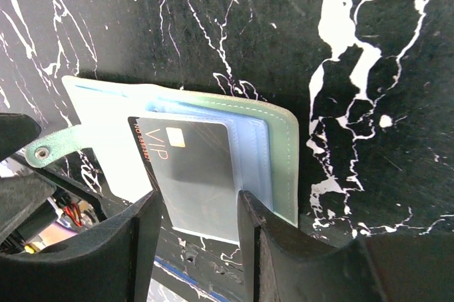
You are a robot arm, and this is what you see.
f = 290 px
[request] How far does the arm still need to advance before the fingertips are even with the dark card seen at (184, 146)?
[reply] 0.016 m
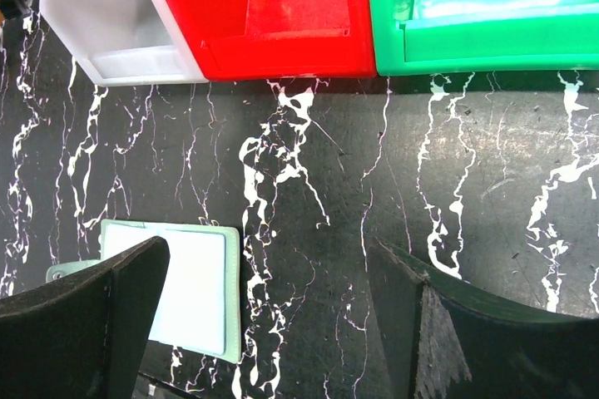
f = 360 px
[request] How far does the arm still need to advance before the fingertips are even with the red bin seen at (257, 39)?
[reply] 0.133 m
